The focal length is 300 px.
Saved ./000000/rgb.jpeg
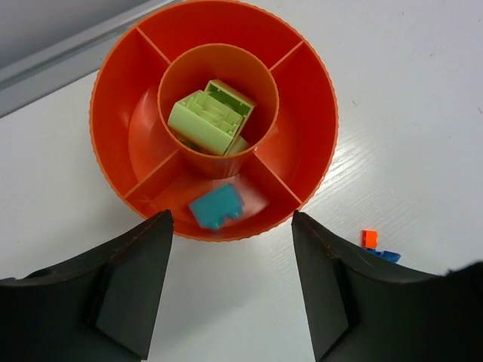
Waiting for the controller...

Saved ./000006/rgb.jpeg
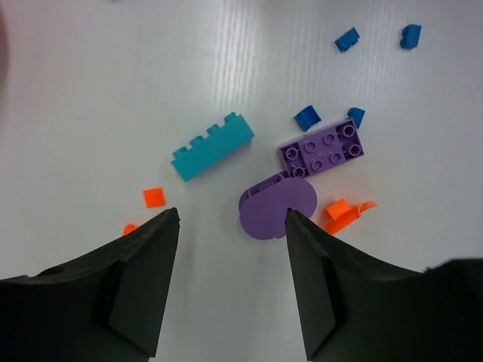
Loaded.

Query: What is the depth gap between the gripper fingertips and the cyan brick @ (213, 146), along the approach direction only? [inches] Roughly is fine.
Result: Something like 3 in.
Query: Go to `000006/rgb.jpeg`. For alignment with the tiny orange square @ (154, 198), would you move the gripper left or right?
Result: left
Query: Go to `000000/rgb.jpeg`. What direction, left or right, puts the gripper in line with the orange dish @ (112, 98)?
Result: Looks like left.
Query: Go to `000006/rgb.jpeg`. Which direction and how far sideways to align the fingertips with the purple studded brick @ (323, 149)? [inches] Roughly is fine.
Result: I'd say 3 in to the right.
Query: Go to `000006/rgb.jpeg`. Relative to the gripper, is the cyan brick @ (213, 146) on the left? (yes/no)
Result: Yes.
